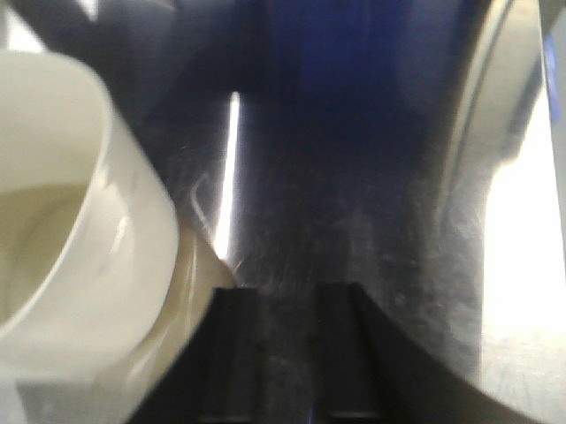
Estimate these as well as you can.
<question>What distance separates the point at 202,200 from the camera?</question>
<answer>approx. 29 cm</answer>
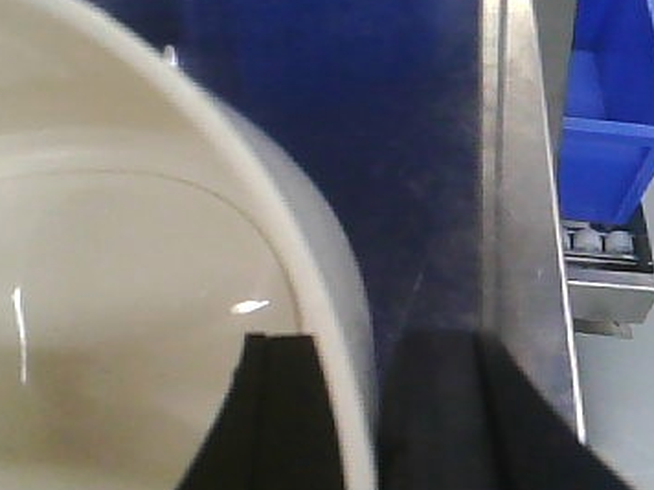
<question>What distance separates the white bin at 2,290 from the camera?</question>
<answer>approx. 18 cm</answer>
